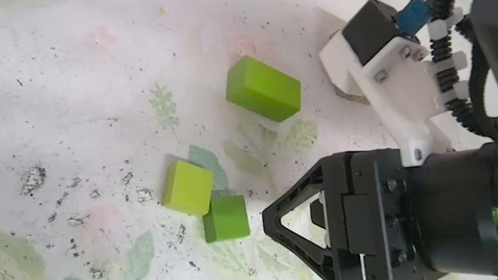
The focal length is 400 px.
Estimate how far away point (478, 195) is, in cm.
17.4
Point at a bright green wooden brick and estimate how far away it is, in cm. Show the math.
Pixel: (261, 89)
Opposite edges: (228, 74), (300, 105)
Apparent span = sqrt((300 - 228)**2 + (105 - 74)**2) = 78 px
Actual span ~ 6.7 cm
Depth = focal length * actual span / apparent span = 400 * 6.7 / 78 = 34.4 cm
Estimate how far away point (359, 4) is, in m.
0.525
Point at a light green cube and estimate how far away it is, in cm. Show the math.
Pixel: (187, 189)
Opposite edges: (183, 212), (193, 165)
Apparent span = sqrt((193 - 183)**2 + (212 - 165)**2) = 48 px
Actual span ~ 3.2 cm
Depth = focal length * actual span / apparent span = 400 * 3.2 / 48 = 26.7 cm
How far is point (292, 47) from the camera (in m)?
0.418
